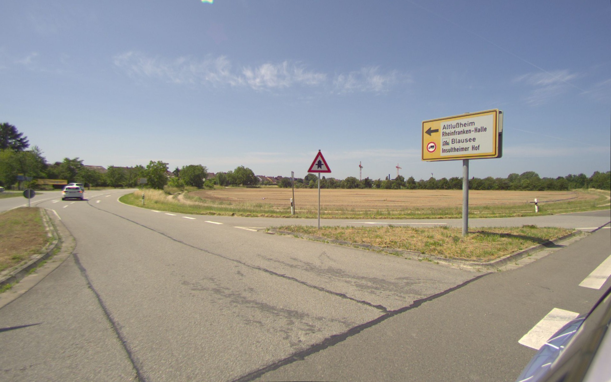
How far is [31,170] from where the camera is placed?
221ft

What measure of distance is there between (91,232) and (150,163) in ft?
196

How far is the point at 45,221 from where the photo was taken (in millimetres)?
12922

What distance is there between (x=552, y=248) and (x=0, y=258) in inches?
497

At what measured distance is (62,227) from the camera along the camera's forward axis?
1196 cm

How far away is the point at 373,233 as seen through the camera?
9854mm

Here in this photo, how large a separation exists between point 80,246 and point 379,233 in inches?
327

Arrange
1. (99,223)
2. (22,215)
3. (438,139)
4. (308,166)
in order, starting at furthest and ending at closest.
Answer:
(22,215) > (99,223) > (308,166) > (438,139)

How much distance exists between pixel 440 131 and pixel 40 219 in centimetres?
1618

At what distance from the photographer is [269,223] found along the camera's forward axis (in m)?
14.3

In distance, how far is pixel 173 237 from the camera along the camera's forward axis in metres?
9.93

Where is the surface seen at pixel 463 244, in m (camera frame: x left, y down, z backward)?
(-4.08, 1.39, -7.97)

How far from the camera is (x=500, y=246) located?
24.5 feet

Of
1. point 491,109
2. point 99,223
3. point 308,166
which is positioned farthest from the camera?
point 99,223

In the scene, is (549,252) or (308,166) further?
(308,166)

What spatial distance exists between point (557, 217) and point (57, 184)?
277 feet

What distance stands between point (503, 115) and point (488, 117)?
14.9 inches

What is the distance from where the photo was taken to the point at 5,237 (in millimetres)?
8552

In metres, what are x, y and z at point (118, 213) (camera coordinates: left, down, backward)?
(11.23, 1.51, -19.43)

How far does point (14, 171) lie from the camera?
65.6 m

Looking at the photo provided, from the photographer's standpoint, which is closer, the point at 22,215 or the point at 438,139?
the point at 438,139

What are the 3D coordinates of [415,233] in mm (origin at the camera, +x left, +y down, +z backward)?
(-3531, 1391, -9808)
